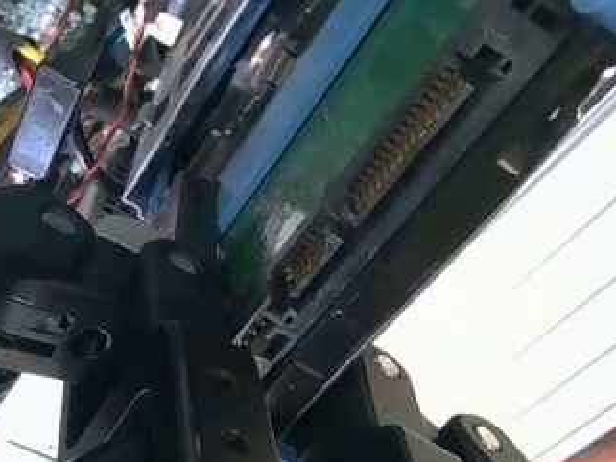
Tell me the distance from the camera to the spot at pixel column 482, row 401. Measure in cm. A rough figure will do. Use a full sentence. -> The distance between the lens and the spot at pixel column 482, row 401 is 48 centimetres.
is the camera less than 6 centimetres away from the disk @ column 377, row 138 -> No.
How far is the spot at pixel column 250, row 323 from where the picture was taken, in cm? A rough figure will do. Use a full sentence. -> The spot at pixel column 250, row 323 lies at roughly 12 centimetres from the camera.
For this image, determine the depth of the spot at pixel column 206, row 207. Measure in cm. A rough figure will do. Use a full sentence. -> The z-distance from the camera to the spot at pixel column 206, row 207 is 14 centimetres.
